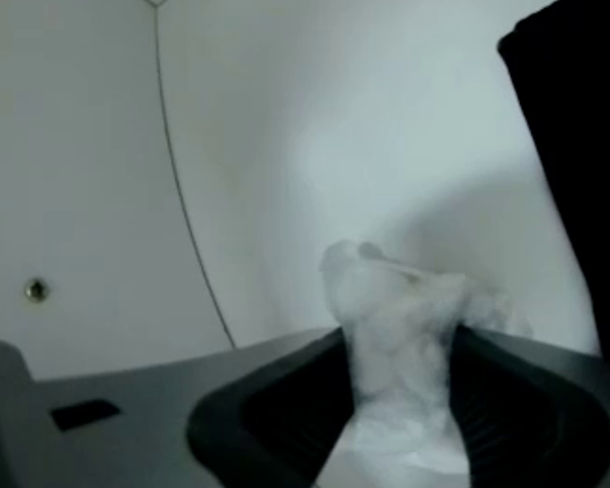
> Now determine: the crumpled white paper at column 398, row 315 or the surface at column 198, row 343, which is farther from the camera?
The surface at column 198, row 343.
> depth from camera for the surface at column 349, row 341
11.0 cm.
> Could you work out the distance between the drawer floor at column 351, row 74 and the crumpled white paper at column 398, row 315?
9.9 cm.
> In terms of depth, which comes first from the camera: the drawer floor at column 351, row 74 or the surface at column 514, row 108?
The surface at column 514, row 108.
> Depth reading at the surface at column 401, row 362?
10.2 cm.
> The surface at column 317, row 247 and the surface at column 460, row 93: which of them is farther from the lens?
The surface at column 317, row 247.
